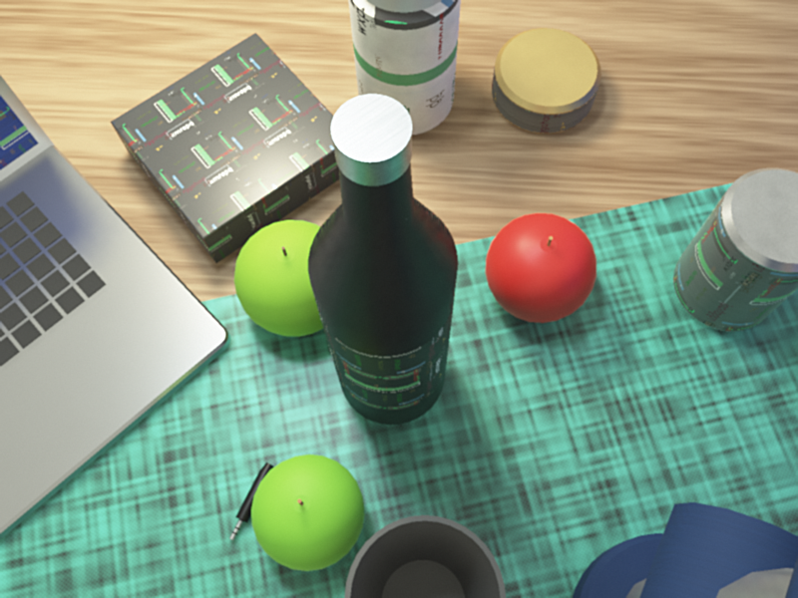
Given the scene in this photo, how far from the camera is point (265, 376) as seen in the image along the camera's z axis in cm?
57.3

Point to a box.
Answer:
(233, 145)

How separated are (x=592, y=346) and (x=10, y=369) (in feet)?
1.369

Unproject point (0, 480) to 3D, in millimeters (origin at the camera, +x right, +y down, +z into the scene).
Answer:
(-268, 123, 535)

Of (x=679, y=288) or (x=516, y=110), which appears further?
(x=516, y=110)

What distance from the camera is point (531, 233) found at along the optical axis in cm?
53.6

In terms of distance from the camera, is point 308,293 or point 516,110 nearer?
point 308,293

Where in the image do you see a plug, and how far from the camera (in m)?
(247, 500), 0.530 m

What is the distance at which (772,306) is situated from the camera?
537 millimetres

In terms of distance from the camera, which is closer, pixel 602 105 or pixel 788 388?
pixel 788 388

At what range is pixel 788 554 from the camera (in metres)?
0.365

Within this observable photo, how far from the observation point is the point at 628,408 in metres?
0.559

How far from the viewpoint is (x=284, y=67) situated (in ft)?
2.058

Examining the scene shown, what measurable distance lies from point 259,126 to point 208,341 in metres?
0.169

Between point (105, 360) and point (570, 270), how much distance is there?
1.088 ft

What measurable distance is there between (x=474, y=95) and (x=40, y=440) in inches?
16.79

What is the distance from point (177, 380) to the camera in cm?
56.1

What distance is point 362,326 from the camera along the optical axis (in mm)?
385

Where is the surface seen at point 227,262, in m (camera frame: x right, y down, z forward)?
(-0.131, -0.028, 0.609)
